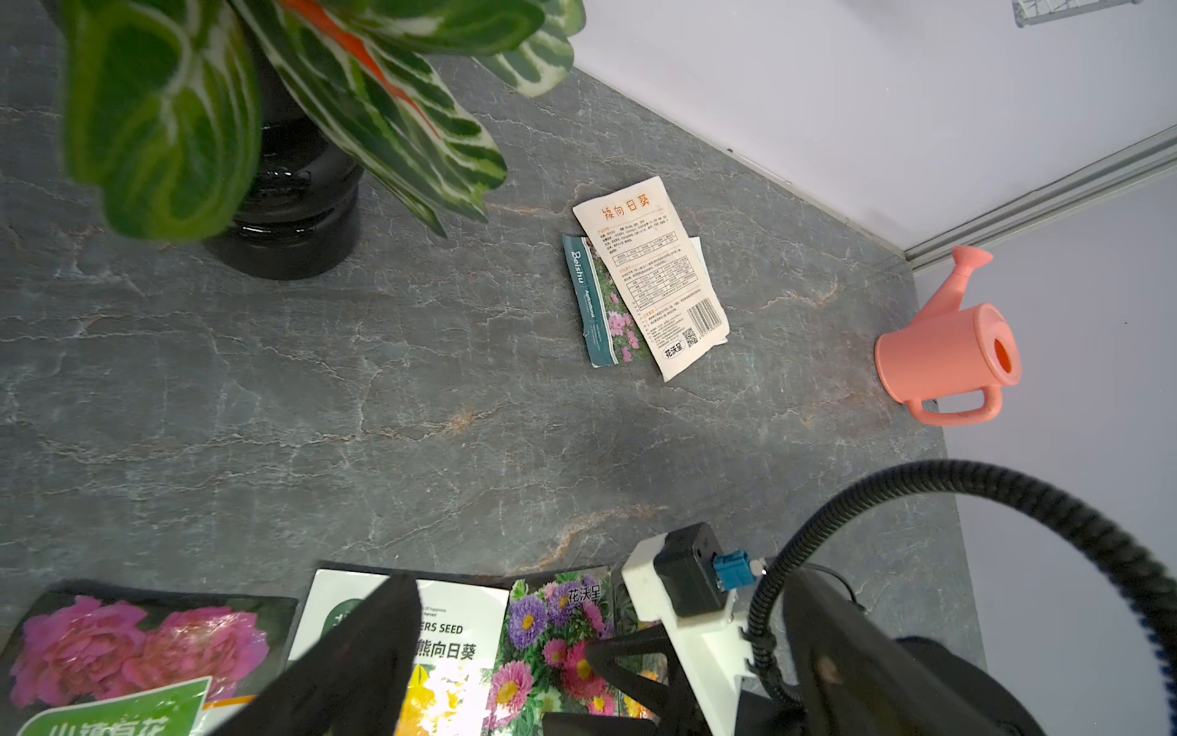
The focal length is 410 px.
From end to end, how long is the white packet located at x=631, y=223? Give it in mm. about 171 millimeters
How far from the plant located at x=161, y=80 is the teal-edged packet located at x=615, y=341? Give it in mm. about 313 millimeters
